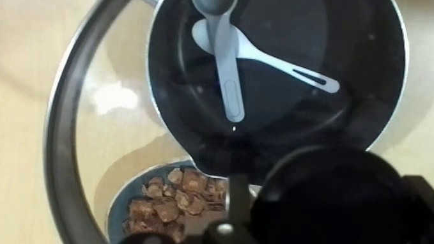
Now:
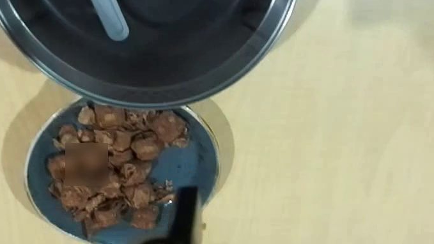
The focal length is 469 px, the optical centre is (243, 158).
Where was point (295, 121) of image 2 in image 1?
hidden
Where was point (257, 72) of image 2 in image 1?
hidden
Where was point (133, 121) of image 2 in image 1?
[211, 192]
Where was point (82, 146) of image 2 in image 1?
[162, 198]
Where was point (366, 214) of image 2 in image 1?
out of view
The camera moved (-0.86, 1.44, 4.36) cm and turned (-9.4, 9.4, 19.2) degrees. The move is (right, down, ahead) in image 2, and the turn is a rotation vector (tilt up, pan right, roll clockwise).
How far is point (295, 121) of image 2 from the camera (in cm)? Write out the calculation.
Match in image 1: hidden, so can't triangulate
Depth ≈ 50.9 cm
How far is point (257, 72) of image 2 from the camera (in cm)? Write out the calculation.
Match in image 1: hidden, so can't triangulate
Depth ≈ 46.7 cm
